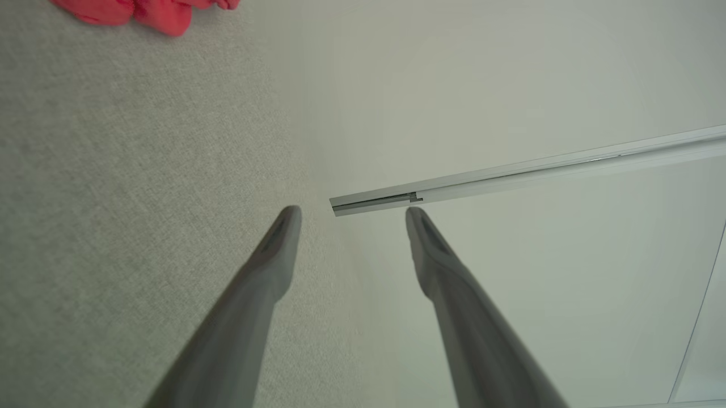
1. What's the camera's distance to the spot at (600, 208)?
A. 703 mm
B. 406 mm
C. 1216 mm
A
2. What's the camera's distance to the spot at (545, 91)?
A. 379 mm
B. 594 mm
B
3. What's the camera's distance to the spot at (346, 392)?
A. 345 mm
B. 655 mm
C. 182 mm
A
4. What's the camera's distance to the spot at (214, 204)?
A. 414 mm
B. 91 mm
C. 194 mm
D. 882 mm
C
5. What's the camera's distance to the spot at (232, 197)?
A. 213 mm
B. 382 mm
A
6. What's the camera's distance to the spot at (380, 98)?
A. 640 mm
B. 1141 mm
A
